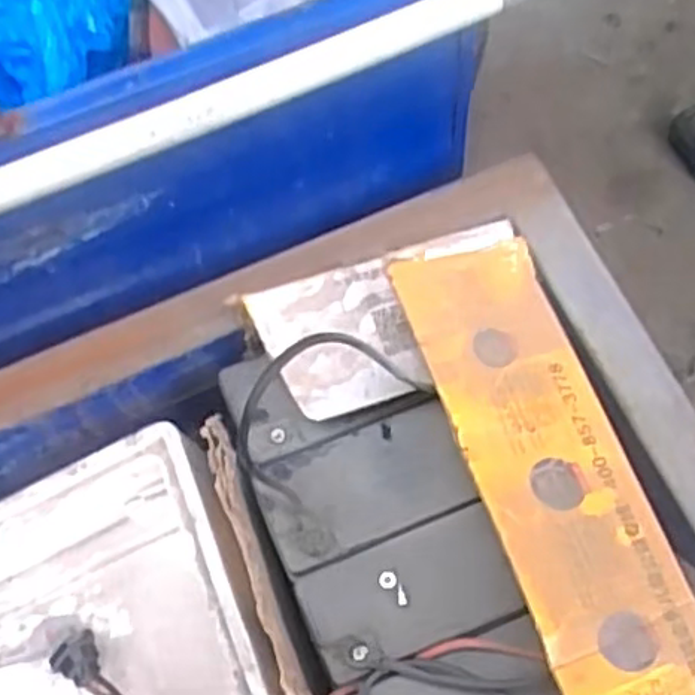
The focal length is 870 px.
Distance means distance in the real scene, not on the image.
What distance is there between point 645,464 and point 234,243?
318 mm

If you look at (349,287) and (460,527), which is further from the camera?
(349,287)

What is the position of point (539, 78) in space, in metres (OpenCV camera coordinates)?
(0.289, -0.386, 1.369)

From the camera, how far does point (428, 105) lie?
587 millimetres

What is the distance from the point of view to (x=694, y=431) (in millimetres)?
523

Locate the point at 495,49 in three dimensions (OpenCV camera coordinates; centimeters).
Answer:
(24.7, -46.9, 151.4)

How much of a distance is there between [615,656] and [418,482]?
166mm

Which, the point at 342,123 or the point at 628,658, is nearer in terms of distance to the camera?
the point at 628,658

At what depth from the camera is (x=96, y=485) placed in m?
0.59

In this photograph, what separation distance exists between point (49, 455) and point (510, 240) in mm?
348

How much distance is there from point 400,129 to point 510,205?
0.09 meters

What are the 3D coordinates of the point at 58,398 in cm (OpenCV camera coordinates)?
(-18.7, 3.8, 57.9)

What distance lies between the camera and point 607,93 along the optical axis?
1312 mm

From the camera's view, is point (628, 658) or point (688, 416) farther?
point (688, 416)

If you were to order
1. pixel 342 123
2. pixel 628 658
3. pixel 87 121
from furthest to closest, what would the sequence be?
pixel 342 123, pixel 87 121, pixel 628 658

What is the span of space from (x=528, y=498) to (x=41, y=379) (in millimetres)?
329

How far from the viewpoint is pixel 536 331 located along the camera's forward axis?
1.779 feet

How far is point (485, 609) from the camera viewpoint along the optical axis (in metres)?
0.49

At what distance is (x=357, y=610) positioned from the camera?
50.6 cm

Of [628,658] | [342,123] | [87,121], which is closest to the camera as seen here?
[628,658]

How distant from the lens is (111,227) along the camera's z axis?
570mm

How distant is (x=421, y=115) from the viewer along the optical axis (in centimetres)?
59.4

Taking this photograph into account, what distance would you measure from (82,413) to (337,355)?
17.8 centimetres
